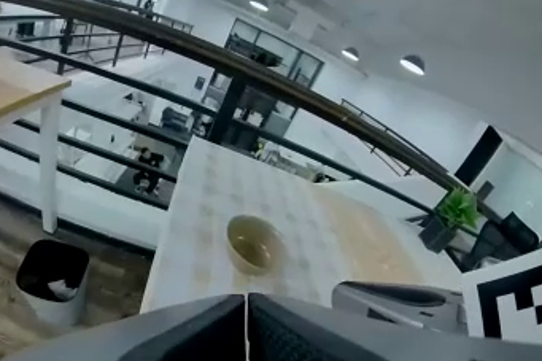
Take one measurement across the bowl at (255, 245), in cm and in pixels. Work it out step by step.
Physical size ≈ 10.0 cm
Edges: (228, 244), (283, 244)
Size in the image = 283 − 228 = 55 px
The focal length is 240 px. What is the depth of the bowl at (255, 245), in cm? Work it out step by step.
Depth = focal length × physical size ÷ size in the image = 240 × 10.0 ÷ 55 = 43.6 cm
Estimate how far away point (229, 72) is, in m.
0.82
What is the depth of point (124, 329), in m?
0.07
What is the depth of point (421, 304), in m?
0.14
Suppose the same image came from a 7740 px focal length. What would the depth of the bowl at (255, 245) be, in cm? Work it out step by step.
Depth = focal length × physical size ÷ size in the image = 7740 × 10.0 ÷ 55 = 1407.3 cm
